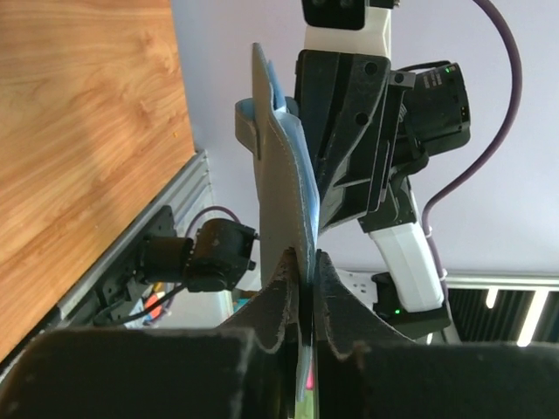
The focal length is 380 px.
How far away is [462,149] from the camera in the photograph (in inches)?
27.42

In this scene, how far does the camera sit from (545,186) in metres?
0.708

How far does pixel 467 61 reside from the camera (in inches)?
24.51

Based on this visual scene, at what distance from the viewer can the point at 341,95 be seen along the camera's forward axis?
9.22 inches

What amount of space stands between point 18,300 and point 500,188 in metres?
0.778

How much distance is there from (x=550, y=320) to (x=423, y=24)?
10.719 ft

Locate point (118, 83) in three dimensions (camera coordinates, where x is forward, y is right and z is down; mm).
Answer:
(469, -192, -151)

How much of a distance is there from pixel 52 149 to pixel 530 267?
90.7 cm

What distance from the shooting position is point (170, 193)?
2.030 ft

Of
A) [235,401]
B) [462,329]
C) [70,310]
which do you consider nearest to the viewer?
[235,401]

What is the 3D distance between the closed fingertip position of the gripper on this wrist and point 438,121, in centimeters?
21.5

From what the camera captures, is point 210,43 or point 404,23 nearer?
point 404,23

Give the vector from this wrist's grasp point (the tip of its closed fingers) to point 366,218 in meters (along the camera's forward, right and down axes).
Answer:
(0.231, 0.078, -0.010)

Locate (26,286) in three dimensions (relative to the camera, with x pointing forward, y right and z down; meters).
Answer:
(0.337, -0.214, 0.066)

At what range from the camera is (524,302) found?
128.37 inches

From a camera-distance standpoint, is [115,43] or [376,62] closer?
[376,62]

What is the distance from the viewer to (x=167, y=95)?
60.0 cm

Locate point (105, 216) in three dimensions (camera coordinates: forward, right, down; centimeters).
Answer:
(44.6, -19.7, 0.9)

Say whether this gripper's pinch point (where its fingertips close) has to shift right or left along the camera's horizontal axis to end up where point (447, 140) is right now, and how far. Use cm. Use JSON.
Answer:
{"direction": "right", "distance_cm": 13.5}

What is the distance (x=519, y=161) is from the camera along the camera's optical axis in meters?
0.691

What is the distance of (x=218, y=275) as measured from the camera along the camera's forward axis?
0.473m

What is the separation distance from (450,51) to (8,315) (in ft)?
2.259

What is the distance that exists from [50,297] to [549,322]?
3.606m

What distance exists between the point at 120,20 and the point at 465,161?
0.615m

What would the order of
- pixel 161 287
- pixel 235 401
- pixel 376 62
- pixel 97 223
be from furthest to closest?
pixel 161 287, pixel 97 223, pixel 376 62, pixel 235 401

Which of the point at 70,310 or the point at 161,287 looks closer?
the point at 70,310

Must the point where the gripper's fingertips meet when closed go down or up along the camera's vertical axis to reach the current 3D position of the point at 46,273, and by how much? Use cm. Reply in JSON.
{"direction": "down", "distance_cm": 4.0}
